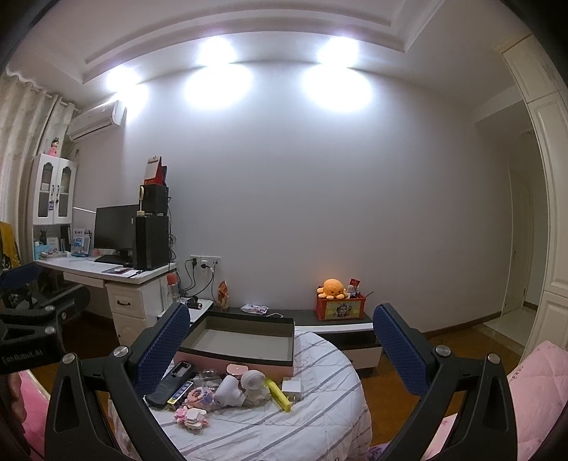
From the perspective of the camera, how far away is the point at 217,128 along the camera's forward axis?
151.1cm

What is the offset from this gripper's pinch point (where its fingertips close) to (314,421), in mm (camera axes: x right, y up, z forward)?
(58, -273, 153)

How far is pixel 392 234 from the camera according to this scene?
5.252ft

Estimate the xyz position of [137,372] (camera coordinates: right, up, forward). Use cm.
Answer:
(-5.1, -4.7, 5.6)

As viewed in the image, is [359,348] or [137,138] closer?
[359,348]

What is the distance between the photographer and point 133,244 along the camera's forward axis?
123.5 centimetres

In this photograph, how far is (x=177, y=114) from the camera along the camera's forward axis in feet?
4.89

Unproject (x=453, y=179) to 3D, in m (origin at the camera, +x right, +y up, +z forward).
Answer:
(1.685, 0.620, 1.572)

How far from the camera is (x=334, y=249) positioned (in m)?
1.60

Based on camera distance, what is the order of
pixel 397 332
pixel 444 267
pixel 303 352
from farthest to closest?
pixel 444 267 > pixel 303 352 > pixel 397 332

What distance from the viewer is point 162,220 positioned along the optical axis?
1.41 m

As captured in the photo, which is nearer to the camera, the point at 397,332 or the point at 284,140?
the point at 397,332

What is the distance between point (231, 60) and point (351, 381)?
7.539 ft

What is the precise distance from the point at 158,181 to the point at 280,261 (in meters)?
1.07

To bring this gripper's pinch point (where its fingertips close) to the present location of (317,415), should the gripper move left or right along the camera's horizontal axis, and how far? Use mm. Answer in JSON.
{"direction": "right", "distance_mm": 66}

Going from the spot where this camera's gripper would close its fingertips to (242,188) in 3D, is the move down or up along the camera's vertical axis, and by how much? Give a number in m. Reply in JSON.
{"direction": "up", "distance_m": 0.433}

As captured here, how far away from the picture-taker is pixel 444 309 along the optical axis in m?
1.66

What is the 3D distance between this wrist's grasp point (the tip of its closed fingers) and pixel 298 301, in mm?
1562

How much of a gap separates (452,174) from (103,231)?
10.584 feet

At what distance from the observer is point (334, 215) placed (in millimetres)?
1581

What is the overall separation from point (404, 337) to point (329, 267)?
1.58 meters

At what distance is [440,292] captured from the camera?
164.8cm

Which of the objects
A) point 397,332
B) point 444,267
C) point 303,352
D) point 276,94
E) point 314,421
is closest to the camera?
point 397,332

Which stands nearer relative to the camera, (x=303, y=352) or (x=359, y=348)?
(x=303, y=352)

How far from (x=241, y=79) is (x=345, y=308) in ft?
6.62

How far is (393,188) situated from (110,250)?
7.998ft

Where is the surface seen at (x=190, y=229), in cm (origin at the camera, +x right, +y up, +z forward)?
(-67.9, 10.1, 157.1)
